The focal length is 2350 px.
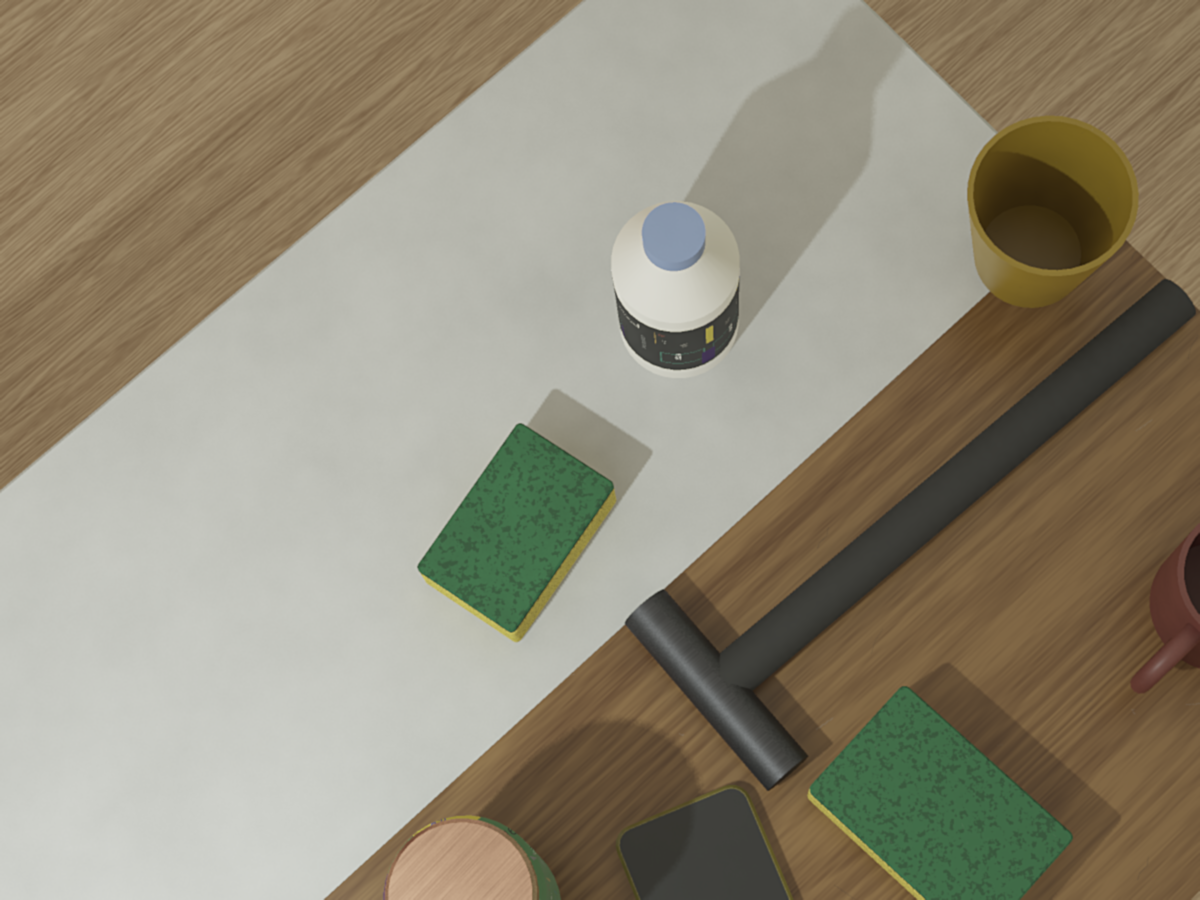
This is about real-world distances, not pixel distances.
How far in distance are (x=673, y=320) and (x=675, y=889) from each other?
10.99 inches

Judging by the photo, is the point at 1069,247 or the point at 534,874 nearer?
the point at 534,874

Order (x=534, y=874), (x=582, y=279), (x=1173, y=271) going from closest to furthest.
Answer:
(x=534, y=874)
(x=582, y=279)
(x=1173, y=271)

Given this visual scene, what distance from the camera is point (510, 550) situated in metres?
1.174

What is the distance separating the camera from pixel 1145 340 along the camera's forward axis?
47.07 inches

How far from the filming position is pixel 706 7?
1280 mm

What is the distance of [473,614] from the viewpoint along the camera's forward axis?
1.199 meters

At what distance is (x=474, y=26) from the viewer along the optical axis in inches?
80.51

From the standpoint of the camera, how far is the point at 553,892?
1.109 m

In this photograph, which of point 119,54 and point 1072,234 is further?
point 119,54

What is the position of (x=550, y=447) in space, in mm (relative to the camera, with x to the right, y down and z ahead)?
(-25, -1, 1186)

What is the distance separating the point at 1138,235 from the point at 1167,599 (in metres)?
0.882

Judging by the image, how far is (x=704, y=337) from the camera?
46.00 inches

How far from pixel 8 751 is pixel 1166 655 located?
0.579m

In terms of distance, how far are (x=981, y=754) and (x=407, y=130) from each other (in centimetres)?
104.0

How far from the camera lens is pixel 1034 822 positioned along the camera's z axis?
3.714 ft

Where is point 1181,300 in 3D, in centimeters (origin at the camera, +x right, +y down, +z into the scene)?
(29.6, -7.6, 119.8)
